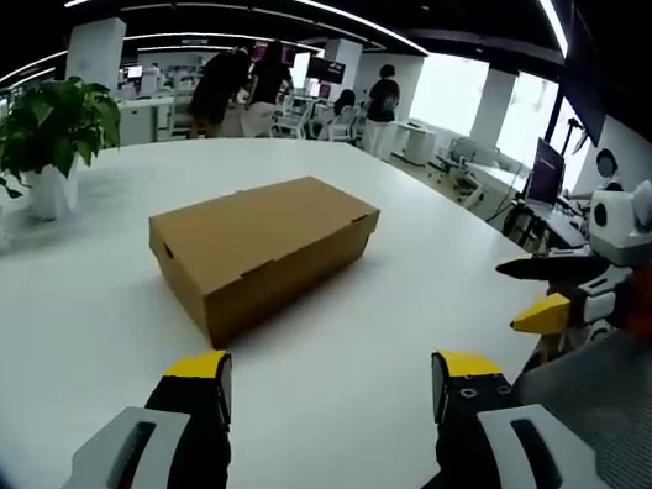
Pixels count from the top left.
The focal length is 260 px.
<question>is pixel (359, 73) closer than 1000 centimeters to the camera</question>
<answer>Yes</answer>
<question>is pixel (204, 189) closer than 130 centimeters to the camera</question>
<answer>Yes</answer>
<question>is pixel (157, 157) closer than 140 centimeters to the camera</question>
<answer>Yes</answer>
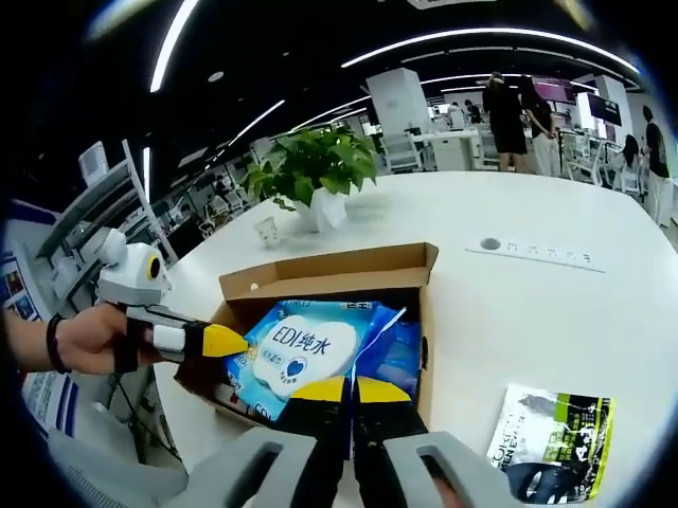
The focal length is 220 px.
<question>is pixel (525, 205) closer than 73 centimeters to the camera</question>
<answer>Yes</answer>
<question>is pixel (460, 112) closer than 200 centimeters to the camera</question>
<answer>No</answer>
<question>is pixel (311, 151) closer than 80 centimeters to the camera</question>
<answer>Yes</answer>
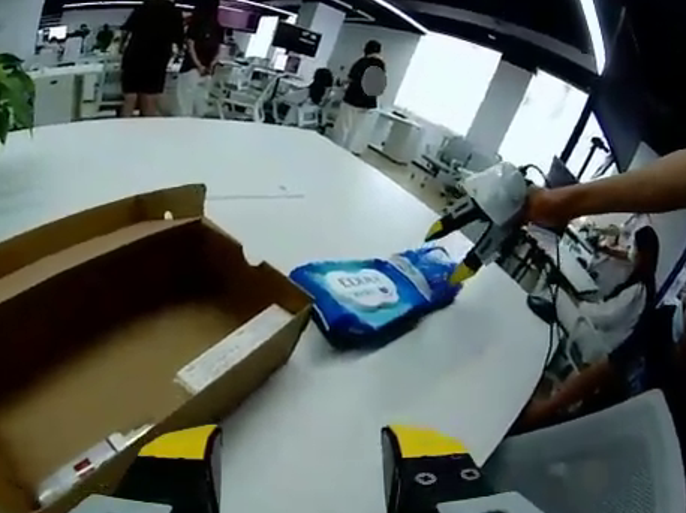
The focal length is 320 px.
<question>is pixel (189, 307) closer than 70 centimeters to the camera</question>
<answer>Yes</answer>
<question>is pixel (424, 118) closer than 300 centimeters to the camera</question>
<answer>No</answer>
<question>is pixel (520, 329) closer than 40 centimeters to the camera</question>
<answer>No</answer>
